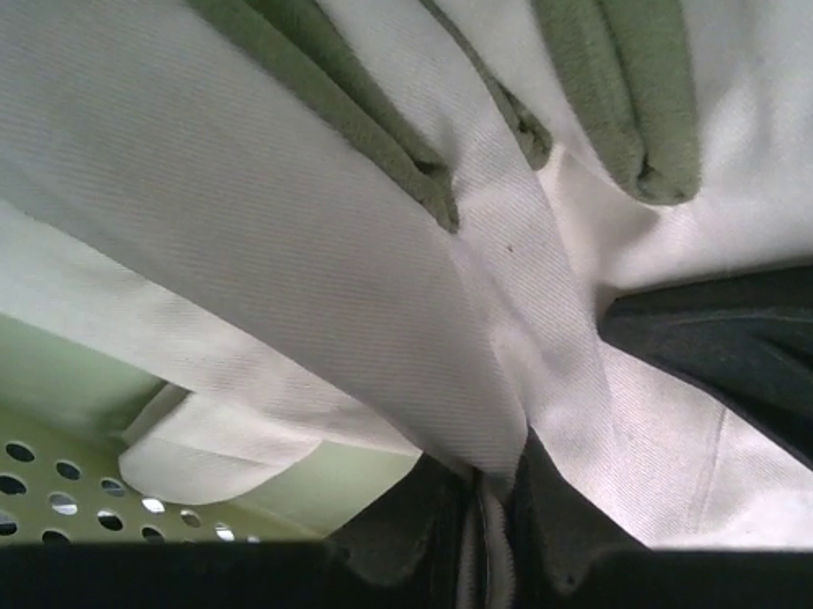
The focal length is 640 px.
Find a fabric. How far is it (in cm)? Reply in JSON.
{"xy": [611, 25], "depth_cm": 9.0}
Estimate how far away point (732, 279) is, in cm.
12.3
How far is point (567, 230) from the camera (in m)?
0.123
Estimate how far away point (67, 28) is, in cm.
7.3
